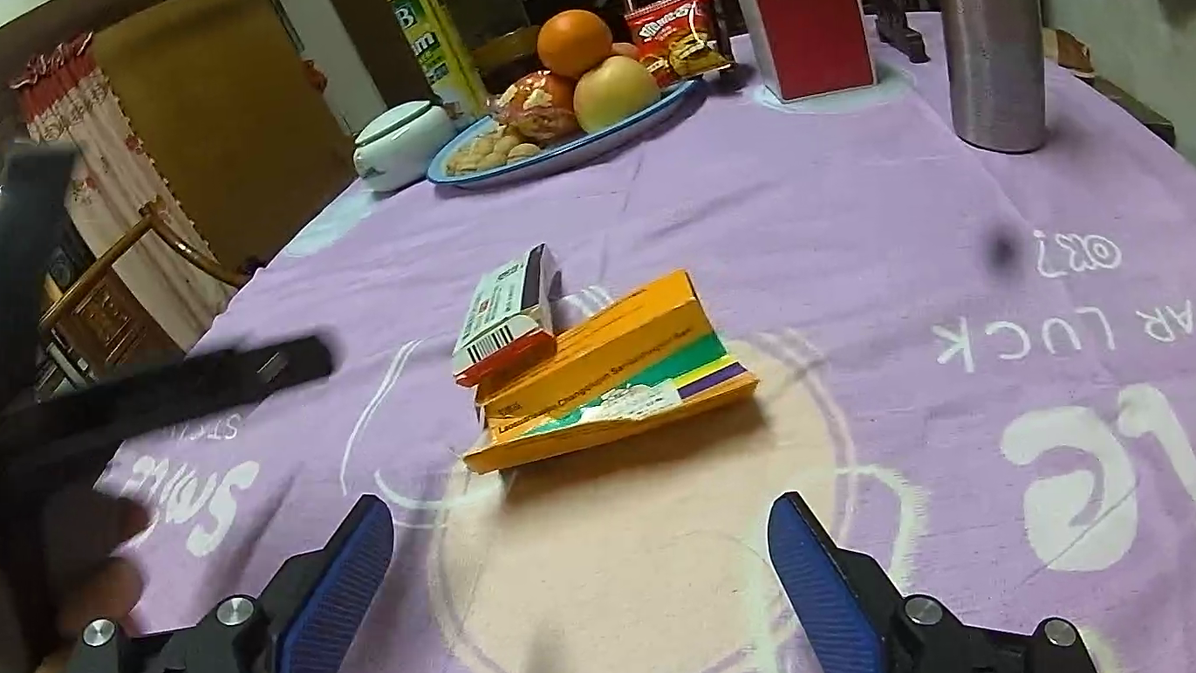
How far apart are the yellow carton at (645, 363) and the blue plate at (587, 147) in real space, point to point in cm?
28.3
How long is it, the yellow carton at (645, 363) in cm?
10.1
